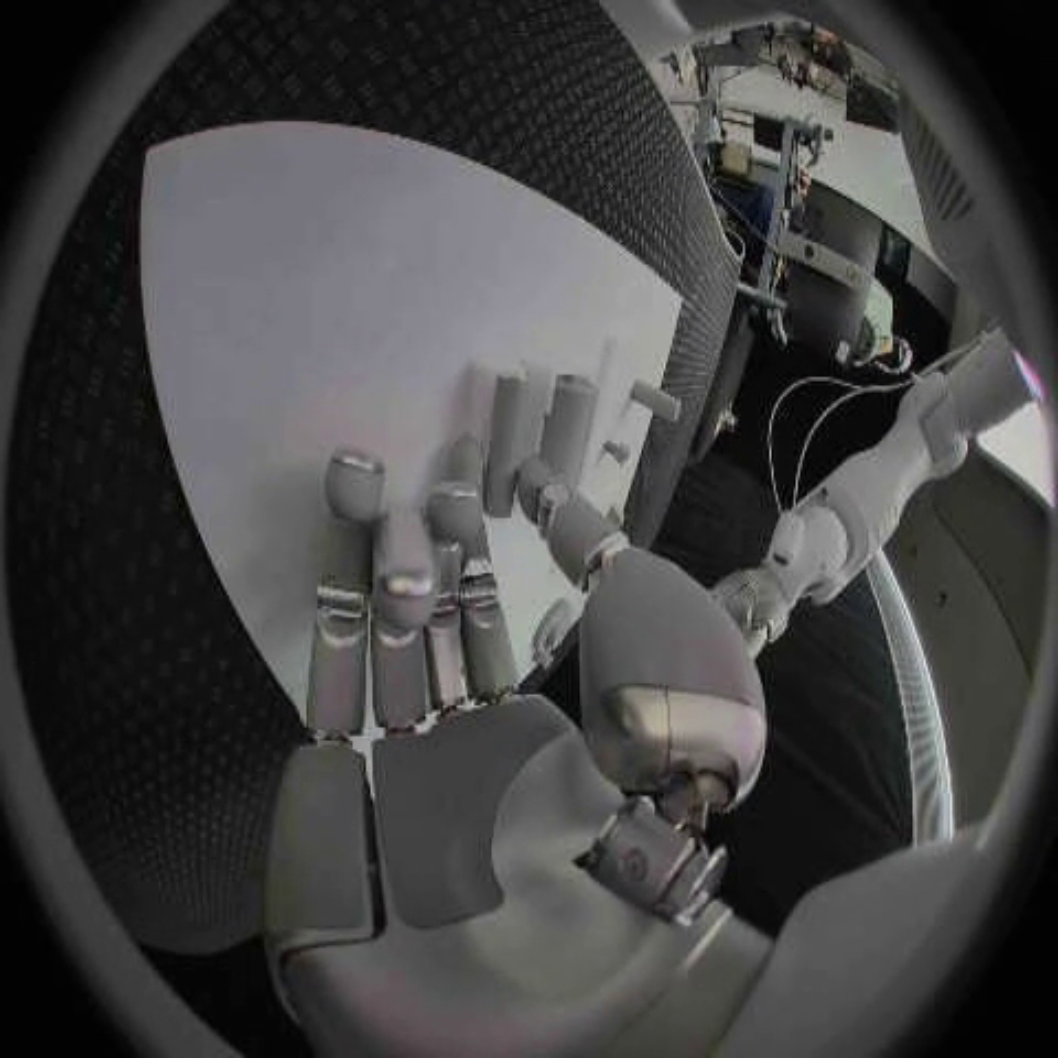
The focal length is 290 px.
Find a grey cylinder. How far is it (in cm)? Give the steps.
Pixel: (567, 428)
Endpoints: (544, 424), (589, 434)
Apparent size = √((589 − 544)² + (434 − 424)²) = 46 px
Actual size ≈ 2.3 cm
Distance from the camera = focal length × actual size / apparent size = 290 × 2.3 / 46 = 14.5 cm
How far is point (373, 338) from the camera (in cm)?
8.3
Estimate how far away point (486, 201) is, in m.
0.086
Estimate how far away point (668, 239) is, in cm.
19.7
